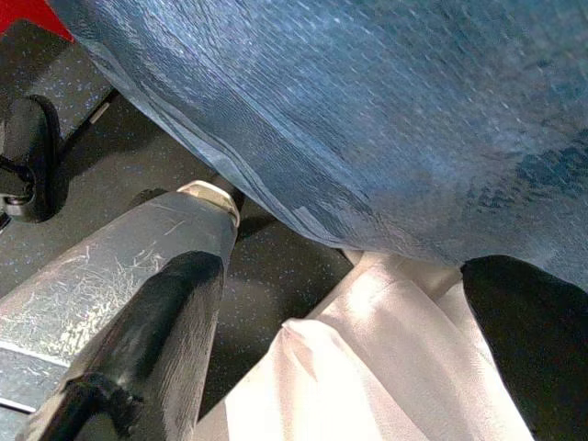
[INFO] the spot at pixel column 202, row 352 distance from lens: 9 centimeters
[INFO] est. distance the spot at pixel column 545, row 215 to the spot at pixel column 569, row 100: 4 centimeters
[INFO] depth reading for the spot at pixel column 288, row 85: 10 centimeters
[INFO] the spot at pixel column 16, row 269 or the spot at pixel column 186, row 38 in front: The spot at pixel column 186, row 38
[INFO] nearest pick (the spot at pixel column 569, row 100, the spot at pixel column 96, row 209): The spot at pixel column 569, row 100
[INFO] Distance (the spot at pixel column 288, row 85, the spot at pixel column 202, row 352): 7 centimeters
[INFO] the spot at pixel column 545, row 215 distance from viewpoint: 9 centimeters
